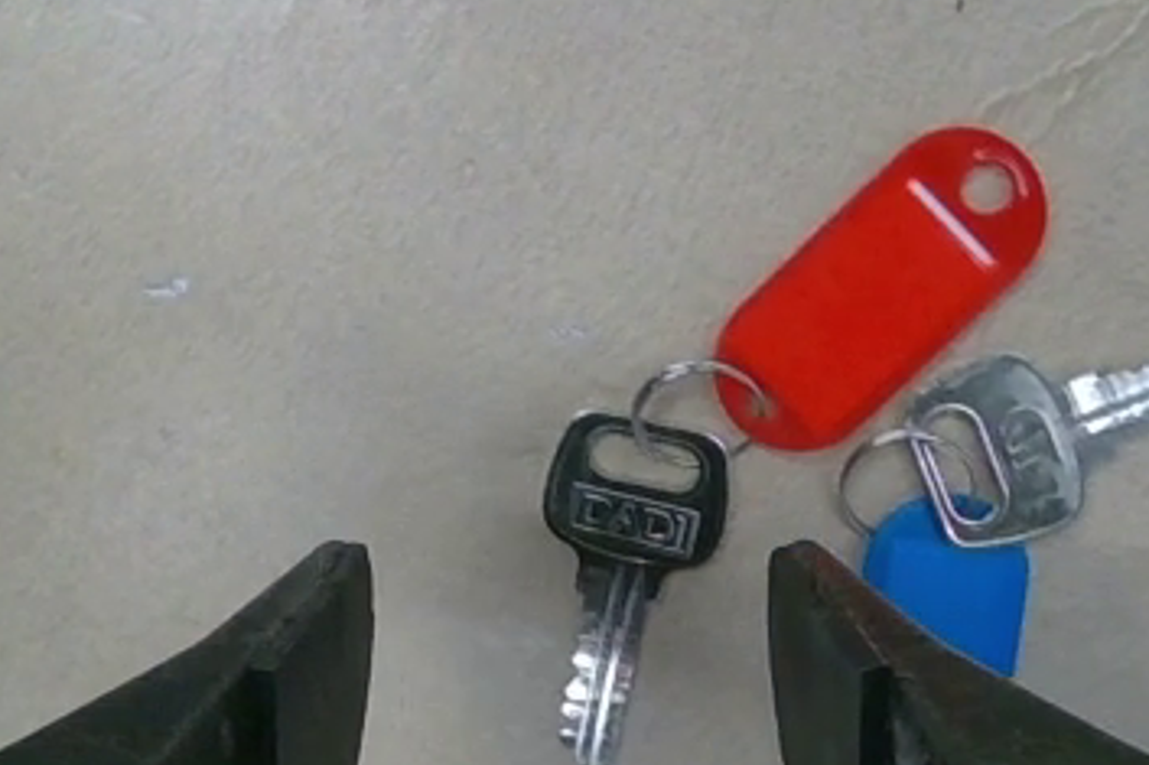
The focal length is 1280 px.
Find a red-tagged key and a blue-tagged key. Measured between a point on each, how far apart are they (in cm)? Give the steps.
Red-tagged key: pixel (929, 245), depth: about 16.0 cm
Blue-tagged key: pixel (965, 594), depth: about 16.8 cm
Difference across the image: about 4.5 cm
Depth difference = 16.8 - 16.0 = 0.8 cm
Straight-line distance = sqrt(difference across the image^2 + depth difference^2) = sqrt(4.5^2 + 0.8^2) = 4.6 cm
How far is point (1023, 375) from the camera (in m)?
0.165
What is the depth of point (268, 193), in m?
0.170
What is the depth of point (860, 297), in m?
0.162
